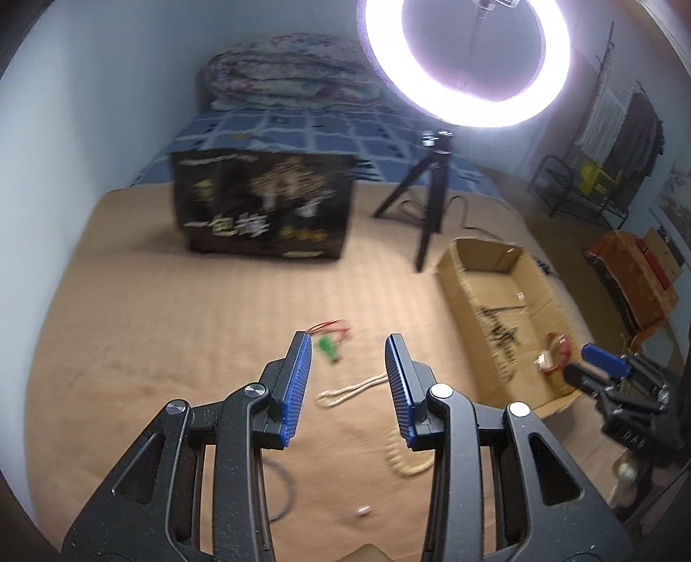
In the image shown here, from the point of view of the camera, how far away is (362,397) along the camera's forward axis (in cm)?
25.0

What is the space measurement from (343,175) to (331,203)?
3.8cm

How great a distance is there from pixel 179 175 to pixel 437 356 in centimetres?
38.2

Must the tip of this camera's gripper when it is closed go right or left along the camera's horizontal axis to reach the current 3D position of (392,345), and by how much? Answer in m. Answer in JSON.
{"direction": "right", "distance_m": 0.020}

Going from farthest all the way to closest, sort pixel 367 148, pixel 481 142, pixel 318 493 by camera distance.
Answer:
pixel 481 142
pixel 367 148
pixel 318 493

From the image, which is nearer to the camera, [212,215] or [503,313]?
[212,215]

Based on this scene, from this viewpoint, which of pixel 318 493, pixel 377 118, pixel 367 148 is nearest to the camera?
pixel 318 493

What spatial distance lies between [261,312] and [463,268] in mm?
300

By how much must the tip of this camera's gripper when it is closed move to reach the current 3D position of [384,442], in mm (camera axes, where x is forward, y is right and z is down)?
(90, 37, 132)

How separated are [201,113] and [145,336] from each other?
936 millimetres

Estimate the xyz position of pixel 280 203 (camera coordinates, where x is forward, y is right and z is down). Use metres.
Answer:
(0.308, -0.080, -0.083)

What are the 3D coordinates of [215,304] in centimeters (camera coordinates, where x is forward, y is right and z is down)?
(29.1, -15.7, 3.9)

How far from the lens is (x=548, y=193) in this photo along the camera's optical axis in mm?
1644

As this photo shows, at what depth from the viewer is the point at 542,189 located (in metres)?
1.668

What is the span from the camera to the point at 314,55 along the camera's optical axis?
711 millimetres

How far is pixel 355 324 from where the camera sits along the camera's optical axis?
1.013 feet

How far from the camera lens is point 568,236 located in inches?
51.61

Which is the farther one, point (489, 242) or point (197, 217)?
point (489, 242)

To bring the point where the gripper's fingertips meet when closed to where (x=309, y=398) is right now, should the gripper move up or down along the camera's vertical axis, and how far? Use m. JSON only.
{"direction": "down", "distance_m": 0.091}

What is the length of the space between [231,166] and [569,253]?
172.8 centimetres

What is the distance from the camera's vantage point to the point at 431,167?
0.330 meters

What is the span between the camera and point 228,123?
0.717 meters

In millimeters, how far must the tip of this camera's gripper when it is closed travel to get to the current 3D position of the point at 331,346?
161

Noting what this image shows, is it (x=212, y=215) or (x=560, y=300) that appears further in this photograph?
(x=560, y=300)

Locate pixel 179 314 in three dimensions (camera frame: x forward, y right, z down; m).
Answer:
(0.271, -0.199, 0.050)

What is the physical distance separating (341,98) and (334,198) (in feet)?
2.702

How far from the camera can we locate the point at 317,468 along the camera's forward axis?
0.642 ft
